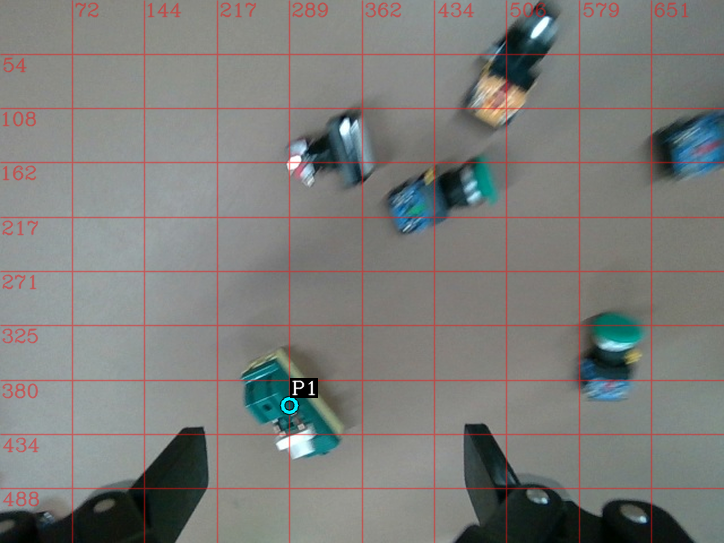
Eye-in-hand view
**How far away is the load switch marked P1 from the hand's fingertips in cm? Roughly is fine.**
The load switch marked P1 lies roughly 27 cm from the fingertips.

